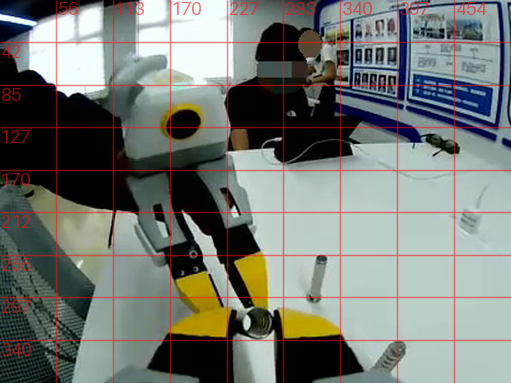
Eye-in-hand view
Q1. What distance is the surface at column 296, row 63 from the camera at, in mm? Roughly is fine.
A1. 850 mm

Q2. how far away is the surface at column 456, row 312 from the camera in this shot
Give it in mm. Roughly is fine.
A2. 214 mm

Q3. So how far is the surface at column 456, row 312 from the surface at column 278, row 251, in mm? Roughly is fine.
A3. 246 mm

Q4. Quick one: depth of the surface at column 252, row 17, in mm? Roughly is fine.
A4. 3870 mm

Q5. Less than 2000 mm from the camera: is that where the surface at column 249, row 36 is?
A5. no

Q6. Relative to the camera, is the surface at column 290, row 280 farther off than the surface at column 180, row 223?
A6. yes

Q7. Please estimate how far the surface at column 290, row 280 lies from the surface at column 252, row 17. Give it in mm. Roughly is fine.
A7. 4741 mm

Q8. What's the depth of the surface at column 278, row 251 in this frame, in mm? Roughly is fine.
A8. 343 mm

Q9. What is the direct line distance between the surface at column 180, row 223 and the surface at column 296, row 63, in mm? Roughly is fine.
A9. 852 mm

